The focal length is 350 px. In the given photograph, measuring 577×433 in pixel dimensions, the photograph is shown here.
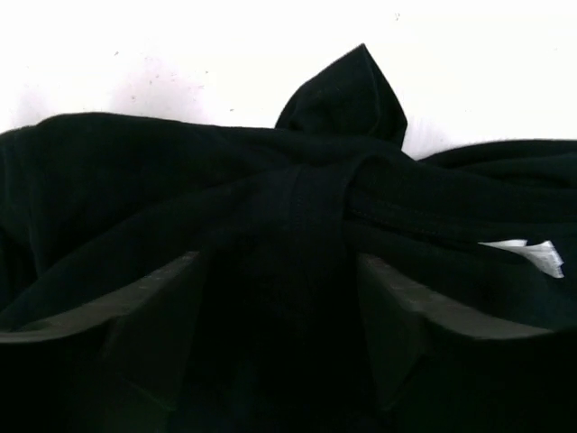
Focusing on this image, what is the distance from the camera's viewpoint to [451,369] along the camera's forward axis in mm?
65

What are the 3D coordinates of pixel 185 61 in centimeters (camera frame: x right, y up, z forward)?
(-5.1, 7.7, 17.0)

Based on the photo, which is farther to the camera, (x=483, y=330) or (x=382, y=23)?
(x=382, y=23)

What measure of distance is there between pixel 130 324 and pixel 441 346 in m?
0.072

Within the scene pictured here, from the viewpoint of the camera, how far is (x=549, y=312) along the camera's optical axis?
0.448 ft

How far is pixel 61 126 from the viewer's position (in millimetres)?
163

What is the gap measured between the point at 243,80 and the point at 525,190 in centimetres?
13.1

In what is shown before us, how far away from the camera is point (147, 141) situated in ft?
0.523

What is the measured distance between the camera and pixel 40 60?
18.3cm

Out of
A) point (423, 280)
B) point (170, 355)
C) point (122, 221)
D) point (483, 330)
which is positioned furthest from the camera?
point (122, 221)

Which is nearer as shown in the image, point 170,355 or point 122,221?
point 170,355

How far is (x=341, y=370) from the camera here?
14.4cm

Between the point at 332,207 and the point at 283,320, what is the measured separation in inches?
1.99

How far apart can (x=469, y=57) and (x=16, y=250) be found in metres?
0.225

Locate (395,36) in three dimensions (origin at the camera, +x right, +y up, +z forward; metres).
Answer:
(0.045, 0.079, 0.150)

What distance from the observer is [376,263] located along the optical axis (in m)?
0.127

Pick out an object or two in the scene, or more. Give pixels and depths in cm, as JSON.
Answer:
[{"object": "t-shirt", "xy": [306, 207], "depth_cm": 14.2}, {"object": "white neck label", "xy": [532, 254], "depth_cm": 14.1}]

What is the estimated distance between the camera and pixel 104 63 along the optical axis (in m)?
0.177
